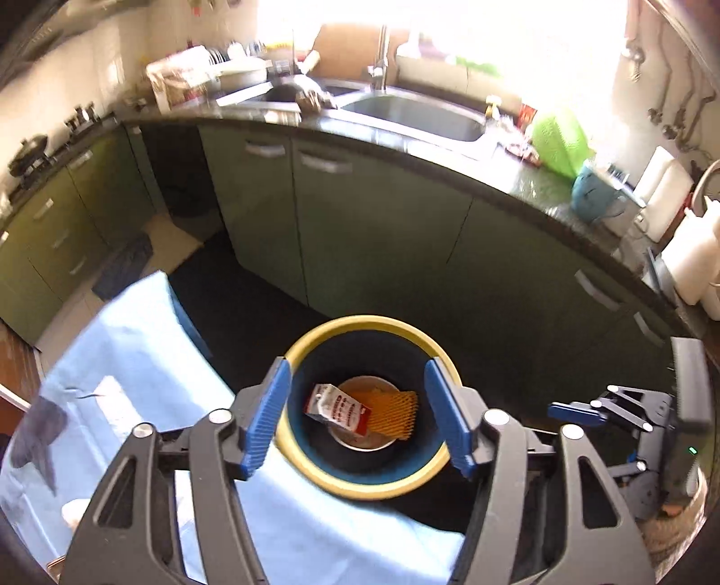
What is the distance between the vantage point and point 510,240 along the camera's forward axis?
0.436 metres

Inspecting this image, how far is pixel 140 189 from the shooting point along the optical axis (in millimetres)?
1210

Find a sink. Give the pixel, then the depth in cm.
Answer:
(418, 112), 71.4 cm

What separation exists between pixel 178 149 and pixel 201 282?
630 millimetres

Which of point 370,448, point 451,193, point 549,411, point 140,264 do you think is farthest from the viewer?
point 140,264

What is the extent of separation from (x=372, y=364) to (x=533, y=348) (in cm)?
43.7

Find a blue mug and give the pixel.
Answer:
(593, 193)

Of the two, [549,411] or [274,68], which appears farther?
[274,68]

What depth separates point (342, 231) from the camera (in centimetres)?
66.7

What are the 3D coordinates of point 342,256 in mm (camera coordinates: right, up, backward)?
(-40, 103, -738)

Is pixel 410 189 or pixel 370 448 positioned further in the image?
pixel 410 189

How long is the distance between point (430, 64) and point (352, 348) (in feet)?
3.051

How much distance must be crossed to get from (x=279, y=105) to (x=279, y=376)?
0.740 m

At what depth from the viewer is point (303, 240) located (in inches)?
30.82

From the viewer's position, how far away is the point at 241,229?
0.937 metres

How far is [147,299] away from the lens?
1.033 feet

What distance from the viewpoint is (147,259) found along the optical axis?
4.186 ft

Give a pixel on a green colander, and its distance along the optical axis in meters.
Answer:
(560, 144), 0.377 meters

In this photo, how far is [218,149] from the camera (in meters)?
0.676

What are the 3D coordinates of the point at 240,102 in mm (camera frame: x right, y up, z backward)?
(-358, 588, -639)
